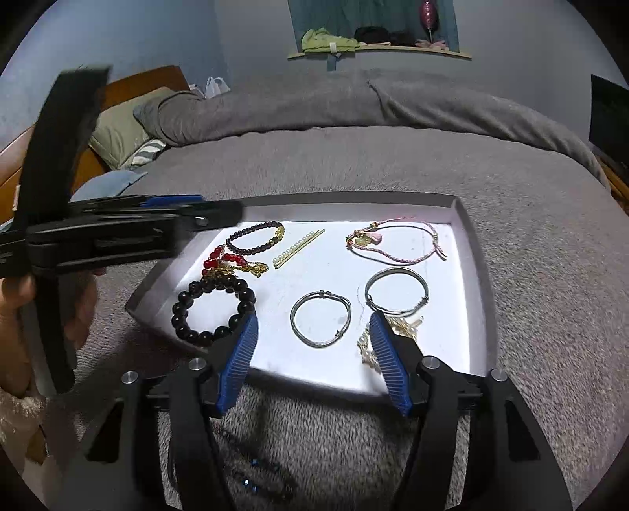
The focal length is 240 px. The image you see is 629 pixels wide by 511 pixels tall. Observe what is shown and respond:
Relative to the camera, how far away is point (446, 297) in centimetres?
16.5

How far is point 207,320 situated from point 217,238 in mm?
132

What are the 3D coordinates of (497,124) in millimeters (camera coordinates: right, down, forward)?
(485, -348, 416)

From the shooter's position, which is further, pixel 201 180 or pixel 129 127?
pixel 129 127

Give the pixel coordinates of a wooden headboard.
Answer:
[130,85]

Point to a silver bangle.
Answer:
[320,318]

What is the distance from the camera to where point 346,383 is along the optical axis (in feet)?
0.451

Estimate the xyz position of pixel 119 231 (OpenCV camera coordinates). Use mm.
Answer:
(-81, -11, 78)

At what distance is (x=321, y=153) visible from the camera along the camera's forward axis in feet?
1.474

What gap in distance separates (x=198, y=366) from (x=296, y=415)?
84mm

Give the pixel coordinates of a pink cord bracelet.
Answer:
[393,240]

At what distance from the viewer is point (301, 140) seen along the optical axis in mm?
549

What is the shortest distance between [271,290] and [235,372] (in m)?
0.132

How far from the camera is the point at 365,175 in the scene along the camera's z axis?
34.6 cm

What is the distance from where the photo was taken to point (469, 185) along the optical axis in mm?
284

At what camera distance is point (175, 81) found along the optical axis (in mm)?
1172

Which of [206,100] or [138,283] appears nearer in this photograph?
[138,283]

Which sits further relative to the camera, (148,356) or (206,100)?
(206,100)

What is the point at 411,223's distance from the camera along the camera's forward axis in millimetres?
234

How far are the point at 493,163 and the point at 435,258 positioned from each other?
31.6cm
